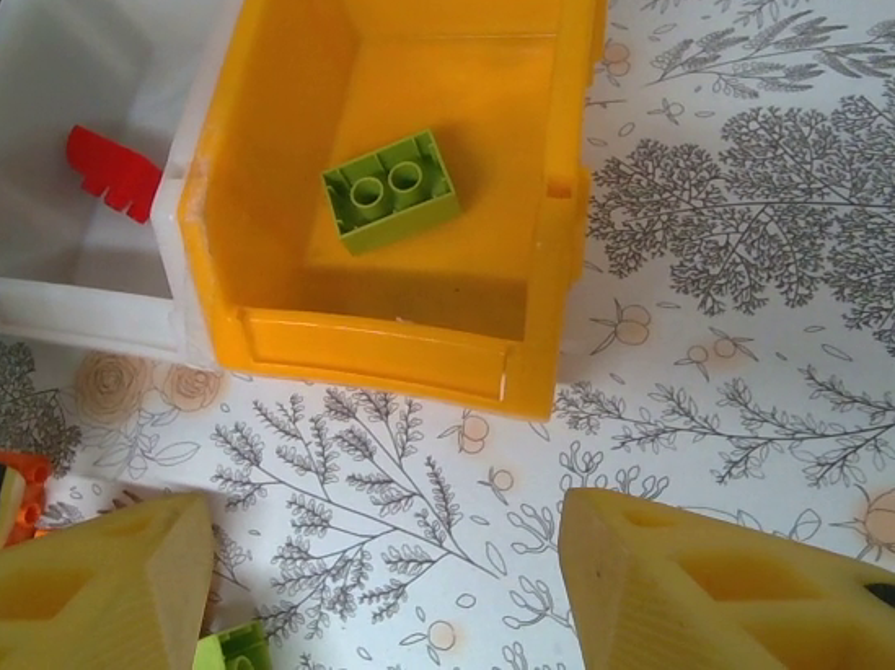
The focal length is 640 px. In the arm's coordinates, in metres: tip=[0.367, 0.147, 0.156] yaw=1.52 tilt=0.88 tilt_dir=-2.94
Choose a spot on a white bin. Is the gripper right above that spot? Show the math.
White bin: pixel (64, 304)
Going straight down, the gripper lands at: (499, 534)
Error right in the picture ≈ -0.157 m
Error up in the picture ≈ 0.086 m
Picture right, in the arm's axes = (cos(yaw), sin(yaw)) = (cos(1.52), sin(1.52)) = (0.051, 0.999)
Picture up, in the arm's axes = (-sin(yaw), cos(yaw)) = (-0.999, 0.051)
Move = error right × picture right + error up × picture up = -0.157 × (0.051, 0.999) + 0.086 × (-0.999, 0.051) = (-0.094, -0.152) m
New position = tip + move = (0.367, 0.147) + (-0.094, -0.152) = (0.273, -0.005) m
Length of the move = √((-0.094)² + (-0.152)²) = 0.179 m
Lined up (within 0.02 m)? 0.179 ≥ 0.02, so no
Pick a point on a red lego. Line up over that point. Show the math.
Red lego: pixel (113, 168)
Going straight down, the gripper lands at: (499, 534)
Error right in the picture ≈ -0.151 m
Error up in the picture ≈ 0.152 m
Picture right, in the arm's axes = (cos(yaw), sin(yaw)) = (cos(1.52), sin(1.52)) = (0.051, 0.999)
Picture up, in the arm's axes = (-sin(yaw), cos(yaw)) = (-0.999, 0.051)
Move = error right × picture right + error up × picture up = -0.151 × (0.051, 0.999) + 0.152 × (-0.999, 0.051) = (-0.160, -0.143) m
New position = tip + move = (0.367, 0.147) + (-0.160, -0.143) = (0.207, 0.004) m
Length of the move = √((-0.160)² + (-0.143)²) = 0.215 m
Lined up before moving (within 0.02 m)? 0.215 ≥ 0.02, so no
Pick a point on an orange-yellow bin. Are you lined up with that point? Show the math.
Orange-yellow bin: pixel (390, 352)
Going straight down, the gripper lands at: (499, 534)
Error right in the picture ≈ -0.026 m
Error up in the picture ≈ 0.055 m
Picture right, in the arm's axes = (cos(yaw), sin(yaw)) = (cos(1.52), sin(1.52)) = (0.051, 0.999)
Picture up, in the arm's axes = (-sin(yaw), cos(yaw)) = (-0.999, 0.051)
Move = error right × picture right + error up × picture up = -0.026 × (0.051, 0.999) + 0.055 × (-0.999, 0.051) = (-0.056, -0.023) m
New position = tip + move = (0.367, 0.147) + (-0.056, -0.023) = (0.311, 0.124) m
Length of the move = √((-0.056)² + (-0.023)²) = 0.061 m
Lined up (within 0.02 m)? 0.061 ≥ 0.02, so no
